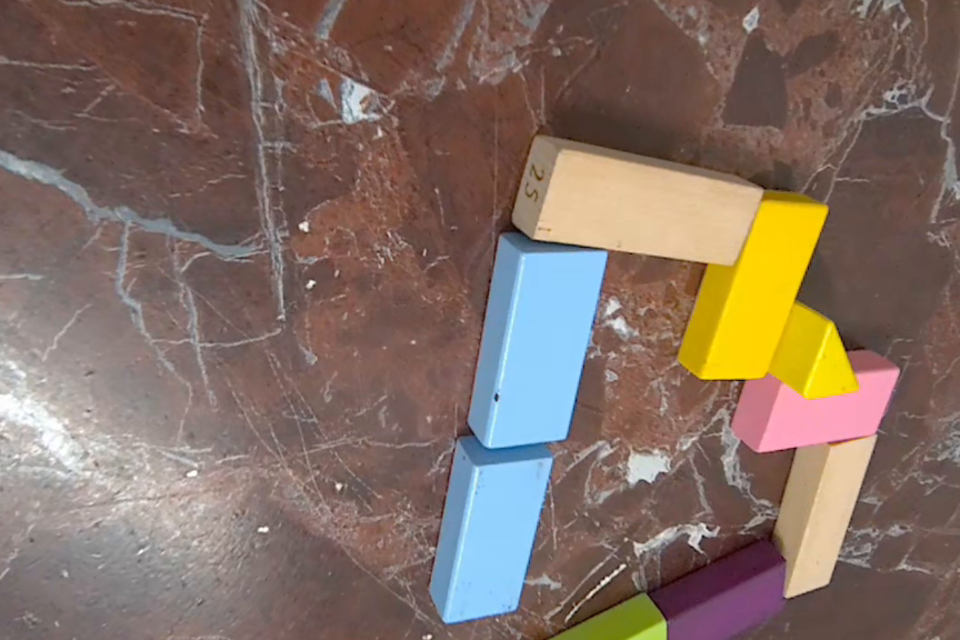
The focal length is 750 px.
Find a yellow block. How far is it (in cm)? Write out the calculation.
Position in the image: (747, 293)
Endpoints: (717, 379), (784, 192)
Apparent size = sqrt((784 - 717)^2 + (379 - 192)^2) = 199 px
Real size: about 6.1 cm
Depth = focal length * real size / apparent size = 750 * 6.1 / 199 = 23.0 cm
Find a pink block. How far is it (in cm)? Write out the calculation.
Position in the image: (783, 418)
Endpoints: (733, 429), (895, 383)
Apparent size = sqrt((895 - 733)^2 + (429 - 383)^2) = 168 px
Real size: about 6.6 cm
Depth = focal length * real size / apparent size = 750 * 6.6 / 168 = 29.5 cm
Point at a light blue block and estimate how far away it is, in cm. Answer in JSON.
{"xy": [502, 479], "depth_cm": 23.5}
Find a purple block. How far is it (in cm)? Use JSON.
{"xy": [725, 599], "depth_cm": 30.7}
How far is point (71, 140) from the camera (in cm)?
16.8
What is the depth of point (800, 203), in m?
0.235
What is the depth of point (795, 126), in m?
0.240
